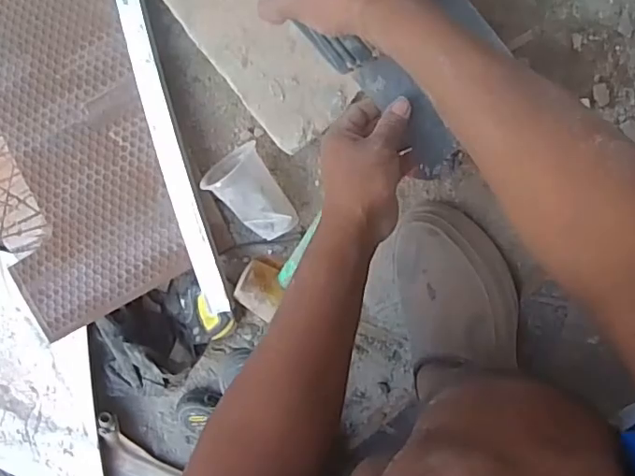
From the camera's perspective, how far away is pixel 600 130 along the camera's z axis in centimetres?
27.4

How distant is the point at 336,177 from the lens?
16.80 inches

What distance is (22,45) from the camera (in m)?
0.536

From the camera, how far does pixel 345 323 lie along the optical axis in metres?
0.410

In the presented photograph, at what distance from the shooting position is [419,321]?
545 millimetres

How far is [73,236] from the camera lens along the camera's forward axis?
1.932 ft

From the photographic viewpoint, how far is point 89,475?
752 millimetres
